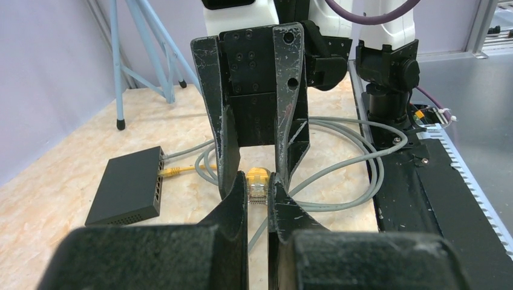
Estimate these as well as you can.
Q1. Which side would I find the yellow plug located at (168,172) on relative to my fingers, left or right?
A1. Left

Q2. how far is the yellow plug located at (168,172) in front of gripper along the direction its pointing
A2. About 17.3 centimetres

